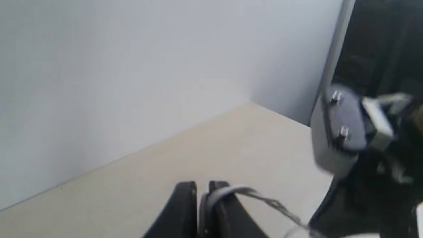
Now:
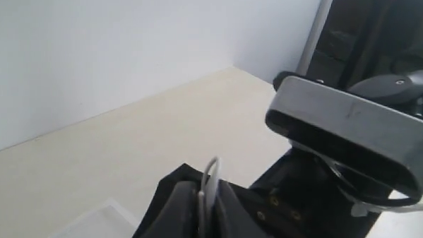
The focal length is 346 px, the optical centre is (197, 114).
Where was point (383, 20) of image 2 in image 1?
[401, 42]
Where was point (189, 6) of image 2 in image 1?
[203, 49]
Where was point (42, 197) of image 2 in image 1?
out of view
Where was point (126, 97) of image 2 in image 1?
[146, 138]
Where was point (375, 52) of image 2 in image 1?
[396, 75]
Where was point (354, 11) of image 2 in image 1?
[371, 36]
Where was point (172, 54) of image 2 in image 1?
[189, 95]
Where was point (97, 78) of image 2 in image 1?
[118, 123]
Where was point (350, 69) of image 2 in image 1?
[372, 93]
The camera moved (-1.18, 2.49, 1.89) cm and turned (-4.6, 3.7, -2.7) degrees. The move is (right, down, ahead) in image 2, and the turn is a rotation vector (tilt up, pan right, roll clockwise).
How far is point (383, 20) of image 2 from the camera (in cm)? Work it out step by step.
Match in image 1: (401, 42)
Lens distortion: small
With the camera's turn undone = (401, 42) rotated by (4.6, -3.7, 2.7) degrees = (379, 25)
Disparity in y = 25 − 20 = 5 px, too small to triangulate
Depth by eye ≈ 203.5 cm
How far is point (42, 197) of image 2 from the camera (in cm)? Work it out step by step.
Match in image 1: out of view, so can't triangulate
Depth by eye ≈ 55.5 cm
